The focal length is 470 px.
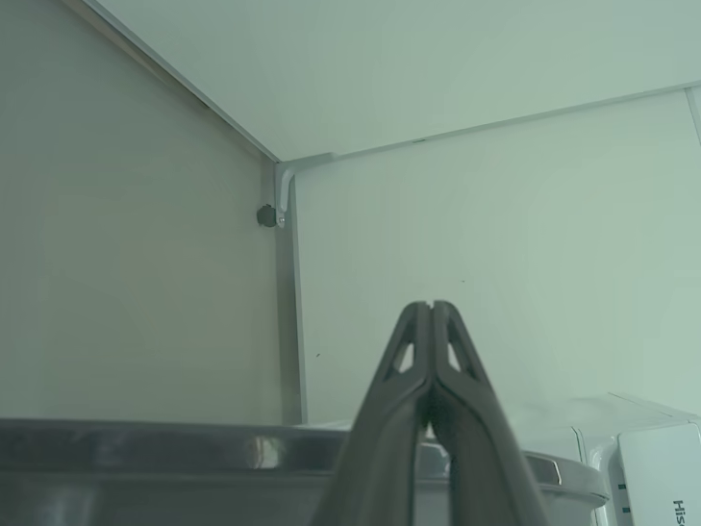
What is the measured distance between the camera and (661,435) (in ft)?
1.379

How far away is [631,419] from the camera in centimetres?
45.1

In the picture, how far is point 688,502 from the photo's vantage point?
40.4 cm

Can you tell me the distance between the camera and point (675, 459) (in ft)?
1.355

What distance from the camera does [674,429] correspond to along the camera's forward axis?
418 mm

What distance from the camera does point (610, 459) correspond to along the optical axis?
0.430 metres

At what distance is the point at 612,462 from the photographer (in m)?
0.431

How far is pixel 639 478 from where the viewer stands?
1.369ft
